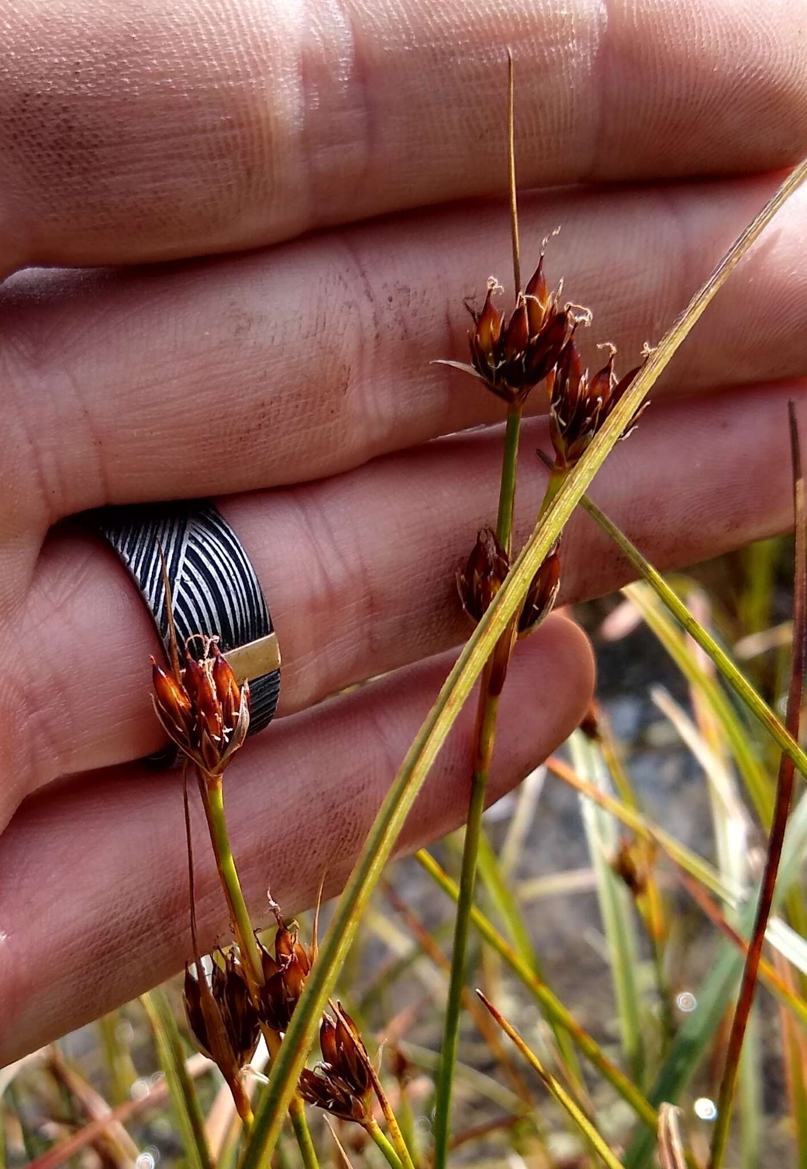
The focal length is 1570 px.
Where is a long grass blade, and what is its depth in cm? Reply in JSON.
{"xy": [612, 906], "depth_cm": 19.3}
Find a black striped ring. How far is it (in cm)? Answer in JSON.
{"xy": [196, 582], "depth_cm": 15.0}
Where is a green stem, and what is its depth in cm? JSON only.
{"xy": [475, 819], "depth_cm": 12.9}
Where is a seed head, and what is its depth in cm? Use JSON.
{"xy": [224, 1023], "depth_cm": 11.6}
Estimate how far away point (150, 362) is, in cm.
14.7
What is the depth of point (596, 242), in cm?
16.2
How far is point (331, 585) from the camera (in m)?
0.16
